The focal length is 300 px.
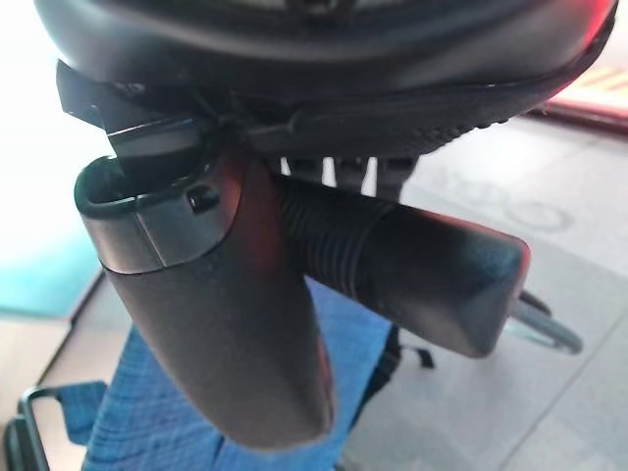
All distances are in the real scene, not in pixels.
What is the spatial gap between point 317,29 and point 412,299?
54 mm

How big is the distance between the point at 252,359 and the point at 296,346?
12mm

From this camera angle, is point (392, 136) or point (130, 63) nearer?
point (130, 63)

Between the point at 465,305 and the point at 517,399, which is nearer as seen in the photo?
the point at 465,305

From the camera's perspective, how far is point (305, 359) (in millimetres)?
82

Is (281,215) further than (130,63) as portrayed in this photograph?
Yes

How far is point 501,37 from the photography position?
0.046 meters

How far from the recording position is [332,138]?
65 millimetres

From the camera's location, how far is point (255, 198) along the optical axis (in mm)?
65

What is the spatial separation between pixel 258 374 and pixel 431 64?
0.076m

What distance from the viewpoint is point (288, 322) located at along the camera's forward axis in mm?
76

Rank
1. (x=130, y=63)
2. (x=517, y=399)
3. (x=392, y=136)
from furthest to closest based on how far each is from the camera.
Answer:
(x=517, y=399), (x=392, y=136), (x=130, y=63)

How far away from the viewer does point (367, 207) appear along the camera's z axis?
79mm

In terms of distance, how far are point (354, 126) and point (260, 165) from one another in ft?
0.073

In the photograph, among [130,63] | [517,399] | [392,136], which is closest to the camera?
[130,63]

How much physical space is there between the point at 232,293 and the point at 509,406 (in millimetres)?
660

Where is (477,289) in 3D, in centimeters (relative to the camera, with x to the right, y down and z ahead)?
(3.4, 0.9, 6.2)

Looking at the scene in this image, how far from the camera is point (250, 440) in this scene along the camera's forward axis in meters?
0.083

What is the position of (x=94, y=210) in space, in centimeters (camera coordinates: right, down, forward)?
(-3.9, -0.6, 5.3)

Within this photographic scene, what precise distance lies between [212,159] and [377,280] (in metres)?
0.045

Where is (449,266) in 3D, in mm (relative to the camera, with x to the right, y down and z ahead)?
(30, 5, 64)

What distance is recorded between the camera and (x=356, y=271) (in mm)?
74

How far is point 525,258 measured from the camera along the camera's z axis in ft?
0.213
